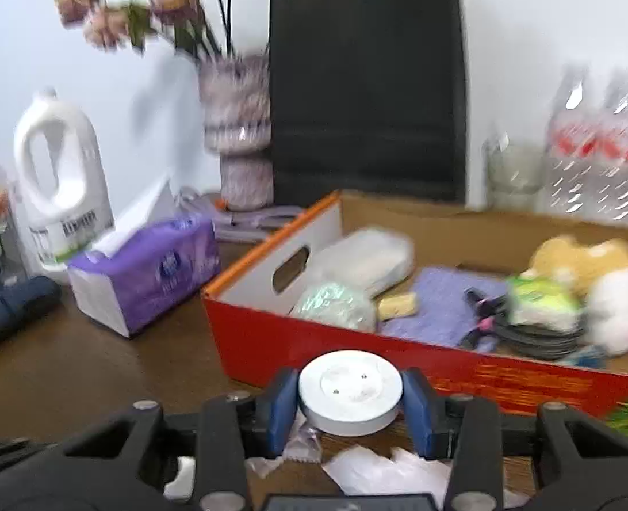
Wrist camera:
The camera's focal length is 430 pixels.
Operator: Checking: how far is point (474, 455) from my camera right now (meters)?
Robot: 0.067 m
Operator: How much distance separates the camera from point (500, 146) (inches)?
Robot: 20.6 in
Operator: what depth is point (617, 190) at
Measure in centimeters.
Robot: 43.4 cm
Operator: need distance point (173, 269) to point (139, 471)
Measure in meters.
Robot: 0.352 m
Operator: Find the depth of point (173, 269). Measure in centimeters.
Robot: 40.0 cm
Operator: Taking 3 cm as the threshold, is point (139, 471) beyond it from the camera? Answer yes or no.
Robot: yes
